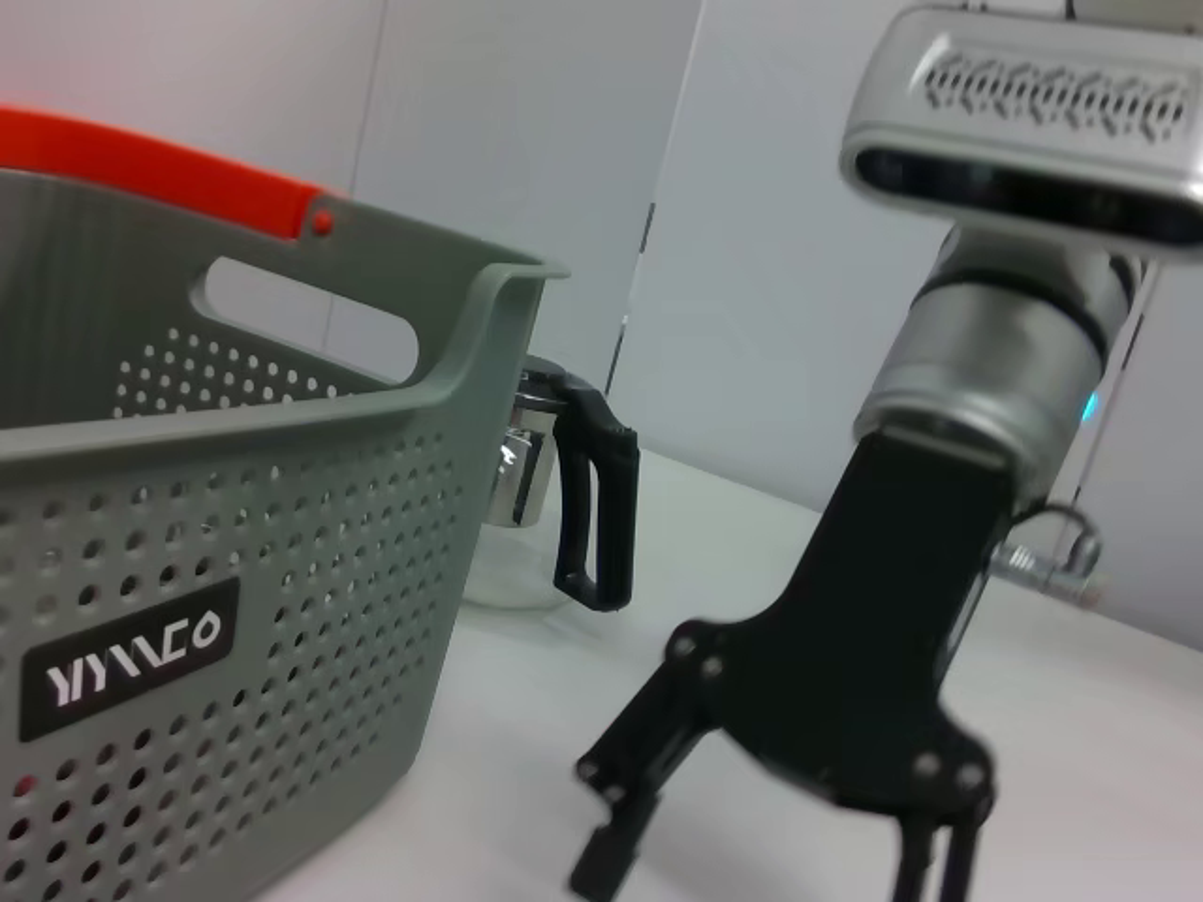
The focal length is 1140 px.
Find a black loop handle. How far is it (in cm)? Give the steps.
Pixel: (591, 436)
Endpoints: (594, 389), (598, 609)
Apparent size = sqrt((598 - 594)**2 + (609 - 389)**2) = 220 px
True size ~ 11.0 cm
Distance from the camera = focal length * true size / apparent size = 1140 * 11.0 / 220 = 57.0 cm
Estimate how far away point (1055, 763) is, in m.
0.579
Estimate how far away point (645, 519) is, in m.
0.799
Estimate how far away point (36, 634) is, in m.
0.231
